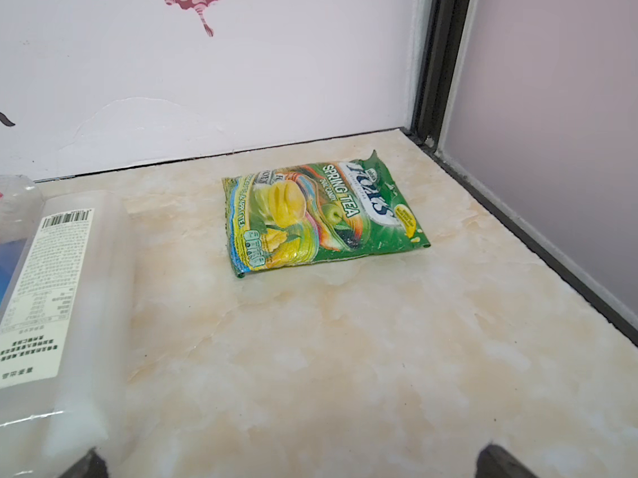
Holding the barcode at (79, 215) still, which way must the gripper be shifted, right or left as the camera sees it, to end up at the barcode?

left

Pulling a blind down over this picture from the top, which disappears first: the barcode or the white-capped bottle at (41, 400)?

the barcode

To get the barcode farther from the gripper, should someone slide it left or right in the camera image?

left

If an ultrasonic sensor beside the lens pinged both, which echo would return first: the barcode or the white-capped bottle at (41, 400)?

the white-capped bottle

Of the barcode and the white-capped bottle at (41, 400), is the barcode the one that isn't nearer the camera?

yes

